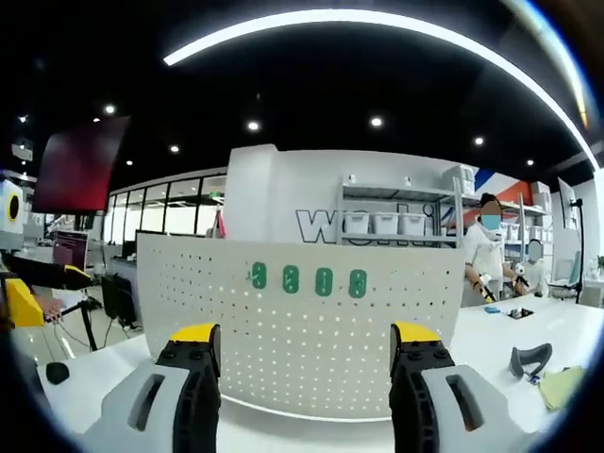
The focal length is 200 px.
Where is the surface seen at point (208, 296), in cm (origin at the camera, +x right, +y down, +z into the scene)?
(-18.2, 11.9, 33.2)

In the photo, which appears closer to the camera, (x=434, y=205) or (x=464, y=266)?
(x=464, y=266)

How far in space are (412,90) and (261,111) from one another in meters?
2.20

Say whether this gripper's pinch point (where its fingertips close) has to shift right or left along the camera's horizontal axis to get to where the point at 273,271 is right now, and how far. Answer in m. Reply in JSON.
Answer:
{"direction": "left", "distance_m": 0.062}

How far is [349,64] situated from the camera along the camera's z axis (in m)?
1.61

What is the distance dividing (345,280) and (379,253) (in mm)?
66

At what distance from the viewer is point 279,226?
2829 millimetres

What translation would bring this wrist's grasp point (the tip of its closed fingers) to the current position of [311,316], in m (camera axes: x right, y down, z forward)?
(0.000, 0.076, 0.169)

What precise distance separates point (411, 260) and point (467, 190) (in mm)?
2700

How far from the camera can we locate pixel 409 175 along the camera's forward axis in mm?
2599

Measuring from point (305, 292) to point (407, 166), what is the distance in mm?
2990

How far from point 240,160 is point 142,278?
271.4 centimetres

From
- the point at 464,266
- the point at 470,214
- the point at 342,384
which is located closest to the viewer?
the point at 464,266

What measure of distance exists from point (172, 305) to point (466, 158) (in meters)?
4.02

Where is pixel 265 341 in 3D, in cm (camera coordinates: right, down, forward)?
(-6.8, 18.7, 30.8)

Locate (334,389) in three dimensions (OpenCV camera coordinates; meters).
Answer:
(0.054, 0.285, 0.281)

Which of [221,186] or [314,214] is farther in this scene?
[221,186]

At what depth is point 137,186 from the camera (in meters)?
4.10

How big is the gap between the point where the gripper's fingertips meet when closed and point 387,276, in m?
0.19

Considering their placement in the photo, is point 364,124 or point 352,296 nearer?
point 352,296

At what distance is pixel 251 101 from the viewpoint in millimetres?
2374

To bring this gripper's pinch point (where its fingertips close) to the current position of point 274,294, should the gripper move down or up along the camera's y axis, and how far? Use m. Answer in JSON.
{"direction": "down", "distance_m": 0.043}

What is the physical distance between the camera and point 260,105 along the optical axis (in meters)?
2.47

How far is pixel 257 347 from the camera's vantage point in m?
0.31

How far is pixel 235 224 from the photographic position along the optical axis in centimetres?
267.3

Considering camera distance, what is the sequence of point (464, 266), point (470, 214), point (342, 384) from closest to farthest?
point (464, 266) → point (342, 384) → point (470, 214)

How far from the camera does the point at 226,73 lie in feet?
5.83
